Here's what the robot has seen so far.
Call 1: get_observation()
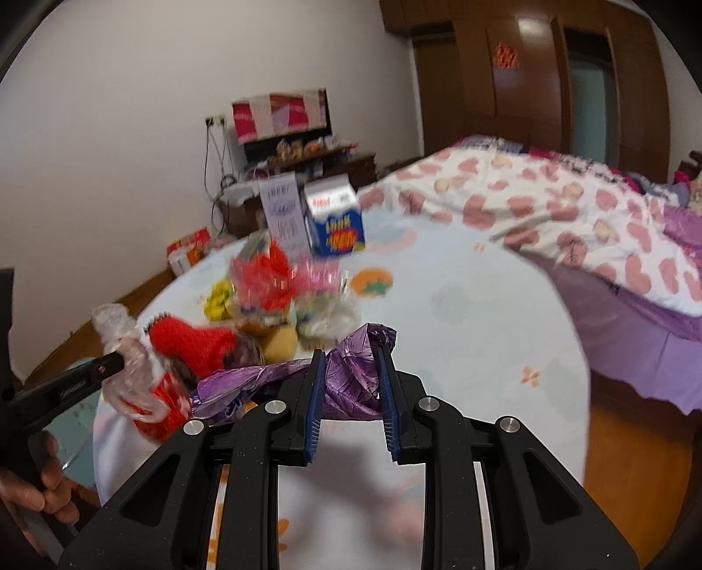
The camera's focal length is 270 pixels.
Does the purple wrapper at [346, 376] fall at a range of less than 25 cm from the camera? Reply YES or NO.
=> YES.
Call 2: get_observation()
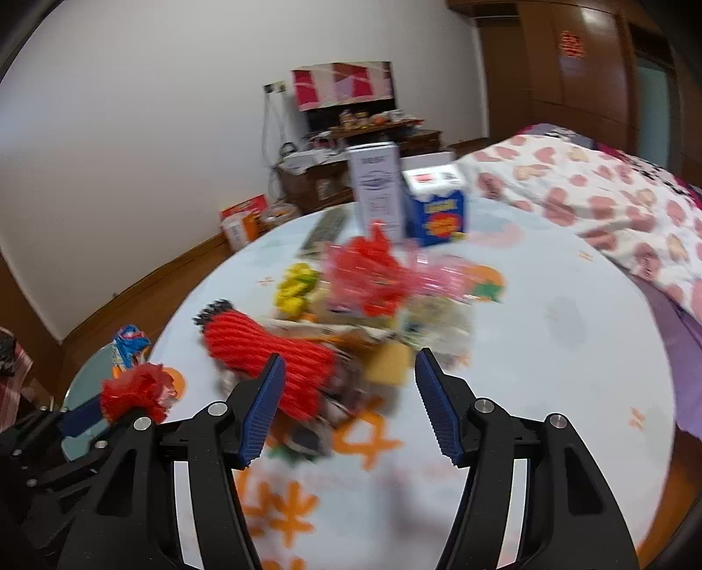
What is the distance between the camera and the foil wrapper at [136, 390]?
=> Its depth is about 12.7 cm.
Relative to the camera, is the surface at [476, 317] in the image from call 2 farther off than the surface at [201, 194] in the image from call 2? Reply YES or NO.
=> NO.
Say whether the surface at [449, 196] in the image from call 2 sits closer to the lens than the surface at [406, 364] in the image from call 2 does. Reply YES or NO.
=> NO.
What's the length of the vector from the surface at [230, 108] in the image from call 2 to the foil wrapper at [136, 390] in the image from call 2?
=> Estimated: 207.3 cm.
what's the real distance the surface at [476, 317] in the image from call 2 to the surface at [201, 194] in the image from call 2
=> Around 203.2 cm, point to point.
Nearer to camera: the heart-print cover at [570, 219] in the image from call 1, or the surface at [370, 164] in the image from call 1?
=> The heart-print cover at [570, 219] in the image from call 1 is closer.
